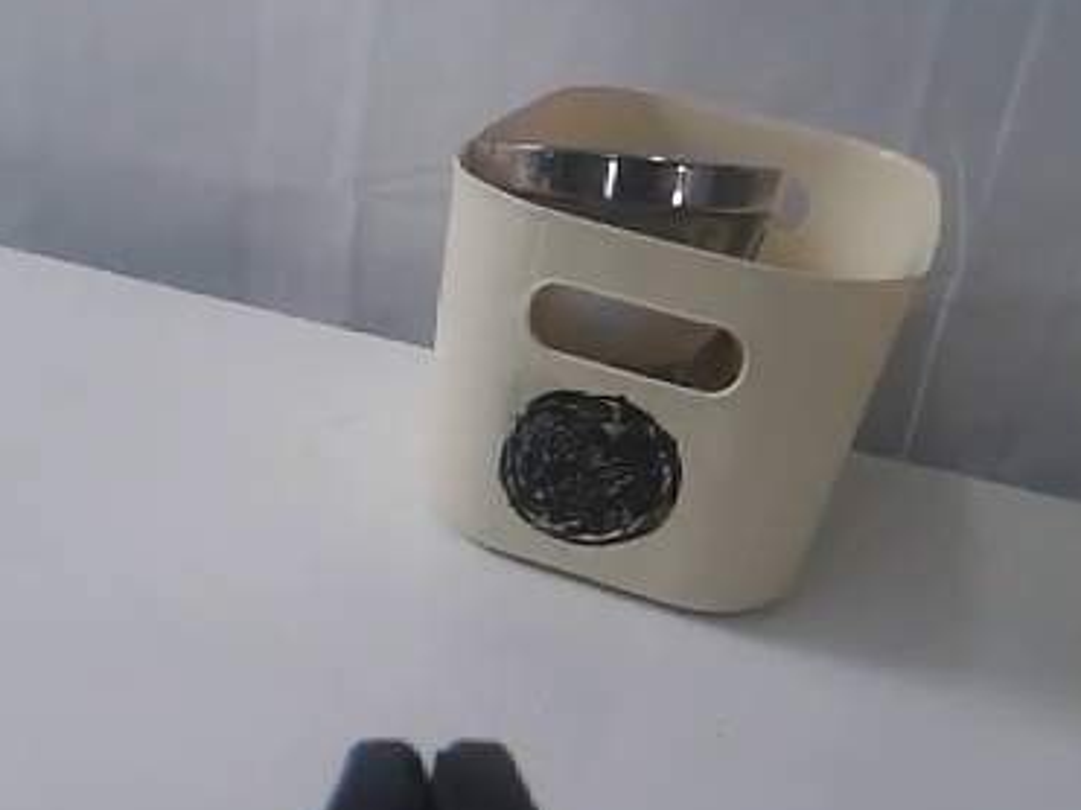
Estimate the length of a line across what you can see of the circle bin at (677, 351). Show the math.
Actual size: about 15.4 cm
Opposite edges: (444, 292), (868, 398)
Size in the image = sqrt((868 - 444)^2 + (398 - 292)^2) = 437 px
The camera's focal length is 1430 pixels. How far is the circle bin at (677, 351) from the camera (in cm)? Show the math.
Depth = focal length * actual size / size in the image = 1430 * 15.4 / 437 = 50.4 cm
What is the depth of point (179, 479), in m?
0.580
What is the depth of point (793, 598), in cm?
57.3
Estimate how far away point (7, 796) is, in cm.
39.3
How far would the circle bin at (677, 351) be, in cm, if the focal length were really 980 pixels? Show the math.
Depth = focal length * actual size / size in the image = 980 * 15.4 / 437 = 34.5 cm
